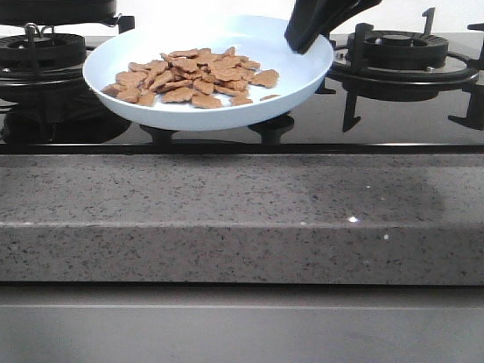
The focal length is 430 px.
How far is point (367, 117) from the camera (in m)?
0.501
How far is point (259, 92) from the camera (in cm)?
30.1
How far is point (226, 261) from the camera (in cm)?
24.1
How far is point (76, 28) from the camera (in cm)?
78.8
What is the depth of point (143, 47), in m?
0.386
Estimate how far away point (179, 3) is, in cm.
76.7
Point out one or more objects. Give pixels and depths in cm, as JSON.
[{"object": "brown meat slices pile", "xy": [213, 78], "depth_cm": 30.2}]
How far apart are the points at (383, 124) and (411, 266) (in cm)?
27.7
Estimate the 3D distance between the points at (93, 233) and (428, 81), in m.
0.373
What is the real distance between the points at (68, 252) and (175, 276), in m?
0.061
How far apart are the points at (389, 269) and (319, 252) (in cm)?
4.2
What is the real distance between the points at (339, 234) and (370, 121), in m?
0.299
